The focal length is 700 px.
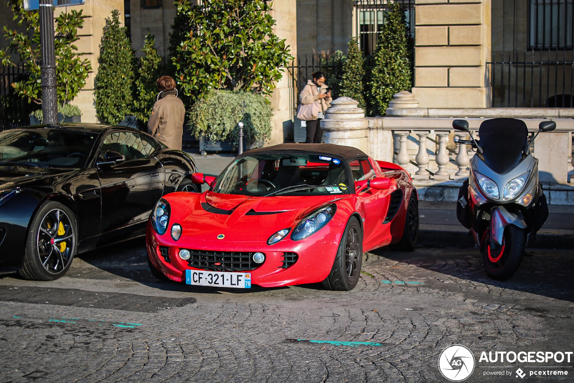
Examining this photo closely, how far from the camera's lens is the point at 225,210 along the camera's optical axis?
629 centimetres

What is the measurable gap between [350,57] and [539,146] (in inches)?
333

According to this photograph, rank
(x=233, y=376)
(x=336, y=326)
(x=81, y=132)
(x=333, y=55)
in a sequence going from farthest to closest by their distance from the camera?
(x=333, y=55), (x=81, y=132), (x=336, y=326), (x=233, y=376)

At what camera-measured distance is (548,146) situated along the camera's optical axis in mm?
10062

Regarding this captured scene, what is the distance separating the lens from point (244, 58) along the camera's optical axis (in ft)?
51.0

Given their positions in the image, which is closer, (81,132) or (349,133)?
(81,132)

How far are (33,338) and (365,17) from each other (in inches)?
723

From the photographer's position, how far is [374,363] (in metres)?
4.39

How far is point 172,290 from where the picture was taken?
6207 millimetres

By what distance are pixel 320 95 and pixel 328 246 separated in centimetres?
830

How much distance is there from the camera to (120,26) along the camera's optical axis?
1784cm

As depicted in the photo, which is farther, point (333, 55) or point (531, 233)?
point (333, 55)

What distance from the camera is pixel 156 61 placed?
57.1 ft

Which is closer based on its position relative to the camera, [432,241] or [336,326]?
[336,326]

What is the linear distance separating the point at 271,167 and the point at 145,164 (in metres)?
2.09

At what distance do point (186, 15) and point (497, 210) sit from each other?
37.9 ft

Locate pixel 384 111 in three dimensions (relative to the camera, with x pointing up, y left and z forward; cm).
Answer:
(202, -247, 1759)

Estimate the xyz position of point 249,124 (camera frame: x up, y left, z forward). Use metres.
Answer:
(1.48, 0.83, 15.40)

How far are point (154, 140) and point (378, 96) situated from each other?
31.6 feet

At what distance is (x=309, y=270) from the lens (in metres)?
5.77

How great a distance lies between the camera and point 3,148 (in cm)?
763

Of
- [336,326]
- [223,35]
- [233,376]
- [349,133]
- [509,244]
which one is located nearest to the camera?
[233,376]

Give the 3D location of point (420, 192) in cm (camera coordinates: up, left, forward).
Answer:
(-2, -209, 1094)
